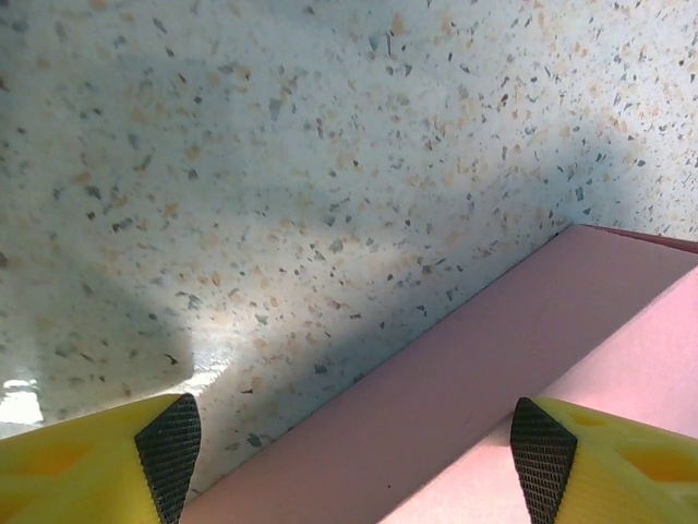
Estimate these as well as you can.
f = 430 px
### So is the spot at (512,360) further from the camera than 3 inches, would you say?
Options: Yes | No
Yes

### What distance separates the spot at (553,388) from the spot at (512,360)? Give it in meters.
0.011 meters

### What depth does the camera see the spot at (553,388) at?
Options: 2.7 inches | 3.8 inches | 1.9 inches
3.8 inches

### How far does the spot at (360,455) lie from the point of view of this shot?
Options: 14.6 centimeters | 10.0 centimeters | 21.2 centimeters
10.0 centimeters

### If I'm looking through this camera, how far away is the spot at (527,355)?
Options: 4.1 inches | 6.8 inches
4.1 inches

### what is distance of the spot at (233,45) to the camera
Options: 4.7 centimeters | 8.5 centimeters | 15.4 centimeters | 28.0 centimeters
8.5 centimeters

